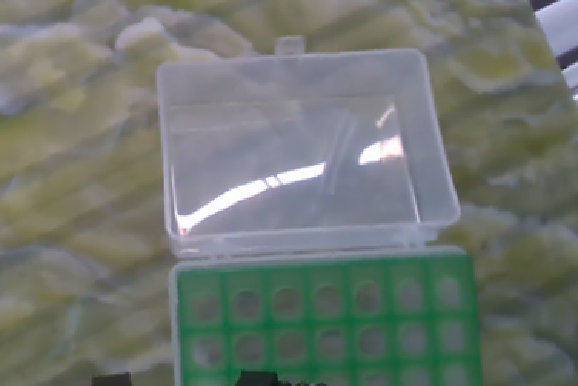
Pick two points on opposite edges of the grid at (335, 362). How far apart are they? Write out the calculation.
Actual size ≈ 12.0 cm
Edges: (182, 368), (480, 358)
Size in pixels = √((480 − 182)² + (368 − 358)²) = 298 px
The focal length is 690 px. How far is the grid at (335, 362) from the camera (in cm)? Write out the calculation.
Depth = focal length × actual size ÷ size in pixels = 690 × 12.0 ÷ 298 = 27.8 cm
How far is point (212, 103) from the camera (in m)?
0.415
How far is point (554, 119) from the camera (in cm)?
42.7
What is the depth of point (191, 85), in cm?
41.5
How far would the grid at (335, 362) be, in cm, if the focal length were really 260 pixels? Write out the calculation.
Depth = focal length × actual size ÷ size in pixels = 260 × 12.0 ÷ 298 = 10.5 cm
